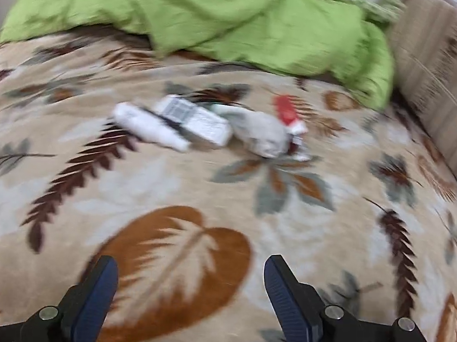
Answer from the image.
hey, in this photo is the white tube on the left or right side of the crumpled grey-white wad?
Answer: left
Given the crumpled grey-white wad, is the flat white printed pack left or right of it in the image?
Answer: left
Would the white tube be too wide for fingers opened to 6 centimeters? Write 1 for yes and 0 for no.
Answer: 0
